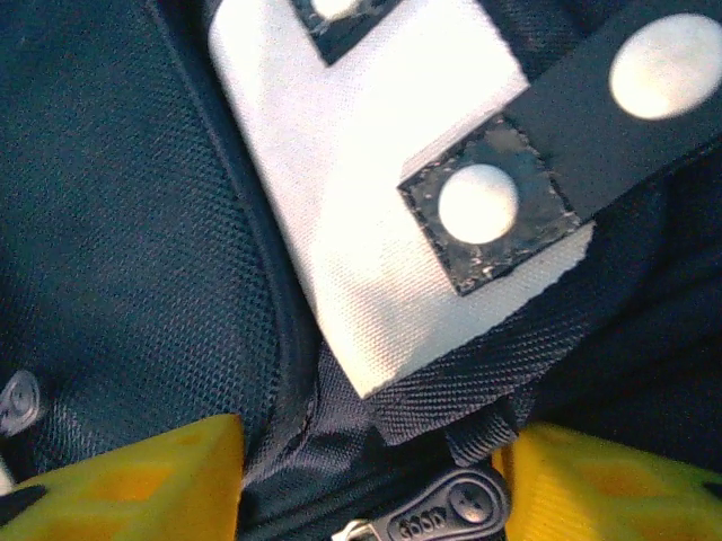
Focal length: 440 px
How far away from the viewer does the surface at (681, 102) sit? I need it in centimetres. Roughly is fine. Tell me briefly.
The camera sees the surface at (681, 102) at a depth of 6cm.

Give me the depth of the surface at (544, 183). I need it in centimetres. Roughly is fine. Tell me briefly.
The z-distance from the camera to the surface at (544, 183) is 7cm.

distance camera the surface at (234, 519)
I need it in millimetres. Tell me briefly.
The distance between the lens and the surface at (234, 519) is 88mm.

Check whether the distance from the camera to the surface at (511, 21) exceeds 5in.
no

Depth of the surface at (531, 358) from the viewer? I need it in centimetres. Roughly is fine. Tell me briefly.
The surface at (531, 358) sits 7cm from the camera.

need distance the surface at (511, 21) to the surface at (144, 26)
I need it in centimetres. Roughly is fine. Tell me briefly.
The vector from the surface at (511, 21) to the surface at (144, 26) has a length of 9cm.

